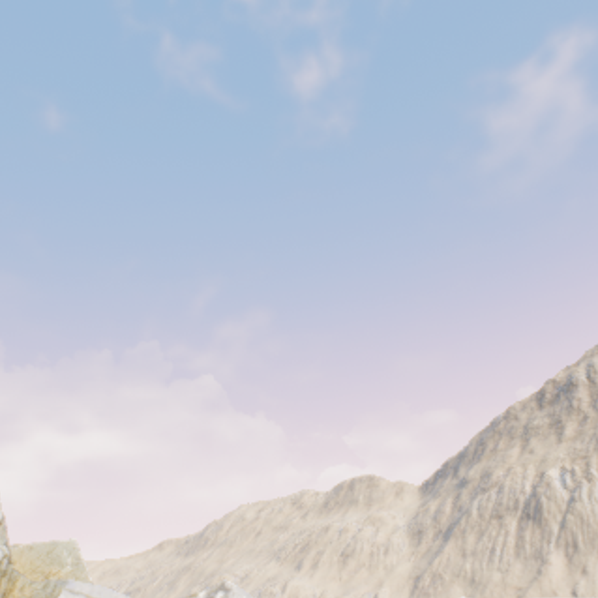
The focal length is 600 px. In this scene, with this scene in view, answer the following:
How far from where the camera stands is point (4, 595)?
1905cm

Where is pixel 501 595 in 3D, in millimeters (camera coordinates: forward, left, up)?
(63897, -22627, -33343)

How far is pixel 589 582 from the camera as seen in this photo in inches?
2309

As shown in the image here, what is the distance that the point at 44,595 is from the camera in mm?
19628

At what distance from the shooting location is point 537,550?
6807 centimetres

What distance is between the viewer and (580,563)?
62131mm

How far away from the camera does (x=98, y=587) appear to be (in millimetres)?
20708

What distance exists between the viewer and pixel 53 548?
25.6 m

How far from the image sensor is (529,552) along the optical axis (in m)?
68.7

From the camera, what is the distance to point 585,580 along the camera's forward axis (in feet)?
194
